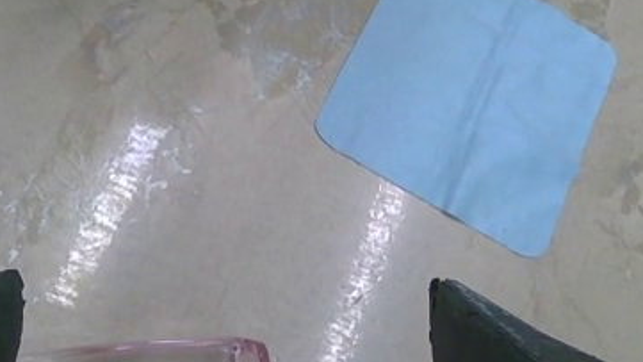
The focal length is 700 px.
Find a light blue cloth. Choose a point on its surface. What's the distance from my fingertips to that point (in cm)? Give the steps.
Where the fingertips would meet: at (224, 297), depth ≈ 14.8 cm
Light blue cloth: at (471, 88), depth ≈ 36.3 cm
Ahead = object depth - fingertip depth = 36.3 - 14.8 = 21.5 cm
Right of the fingertips ≈ 11.7 cm
Down from the fingertips ≈ -7.4 cm
Distance = √(ahead² + right² + down²) = √(21.5² + 11.7² + (-7.4)²) = 25.6 cm
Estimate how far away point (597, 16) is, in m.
0.393
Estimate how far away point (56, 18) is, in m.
0.327
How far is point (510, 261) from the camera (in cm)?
34.3
